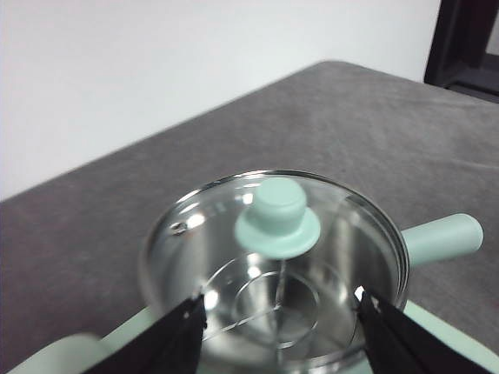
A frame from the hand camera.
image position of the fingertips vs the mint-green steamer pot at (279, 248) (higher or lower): lower
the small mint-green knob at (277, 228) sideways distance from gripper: 4 mm left
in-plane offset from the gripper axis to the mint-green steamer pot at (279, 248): 3 mm left, 24 mm down
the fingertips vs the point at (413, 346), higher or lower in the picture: higher
